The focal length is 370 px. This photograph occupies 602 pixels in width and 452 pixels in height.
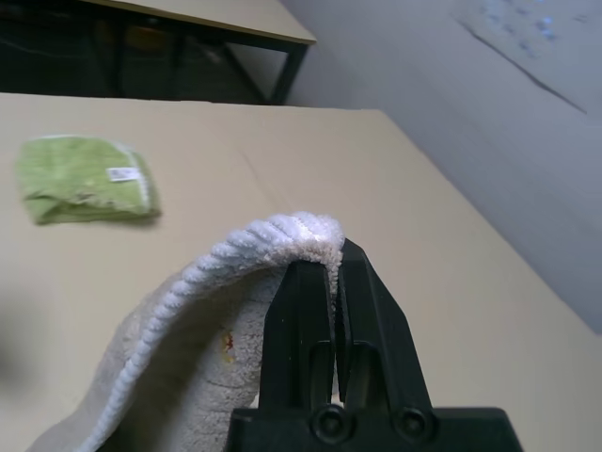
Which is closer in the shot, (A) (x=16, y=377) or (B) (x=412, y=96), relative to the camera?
(A) (x=16, y=377)

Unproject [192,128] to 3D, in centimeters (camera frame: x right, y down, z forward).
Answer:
(-19.4, -18.2, 69.3)

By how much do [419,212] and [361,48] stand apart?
793mm

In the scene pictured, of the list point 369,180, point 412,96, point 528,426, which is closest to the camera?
point 528,426

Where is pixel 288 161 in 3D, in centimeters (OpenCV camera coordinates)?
(-1.5, -12.8, 74.4)

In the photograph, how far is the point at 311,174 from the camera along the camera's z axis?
747 millimetres

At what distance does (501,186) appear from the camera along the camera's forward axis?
101.3cm

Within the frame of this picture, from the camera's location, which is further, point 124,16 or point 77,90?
point 77,90

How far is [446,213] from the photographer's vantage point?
84.8 cm

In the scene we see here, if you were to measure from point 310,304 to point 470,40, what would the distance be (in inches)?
46.49

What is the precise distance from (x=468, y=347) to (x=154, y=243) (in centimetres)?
51.0

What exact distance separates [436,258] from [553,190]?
448 millimetres

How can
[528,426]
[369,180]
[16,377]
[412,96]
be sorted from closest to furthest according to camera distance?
[16,377]
[528,426]
[369,180]
[412,96]

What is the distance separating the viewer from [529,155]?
3.115 feet

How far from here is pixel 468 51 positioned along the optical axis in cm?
103.1

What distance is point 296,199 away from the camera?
2.217 ft

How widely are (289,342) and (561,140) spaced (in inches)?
41.80

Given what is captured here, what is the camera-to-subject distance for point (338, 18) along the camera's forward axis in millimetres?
1383

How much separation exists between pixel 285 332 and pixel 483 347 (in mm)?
635

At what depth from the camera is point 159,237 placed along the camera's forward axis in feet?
1.667

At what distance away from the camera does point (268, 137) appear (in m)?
0.777

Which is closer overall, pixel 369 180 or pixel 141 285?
pixel 141 285

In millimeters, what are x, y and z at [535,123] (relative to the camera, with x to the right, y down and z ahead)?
(607, -258, 928)
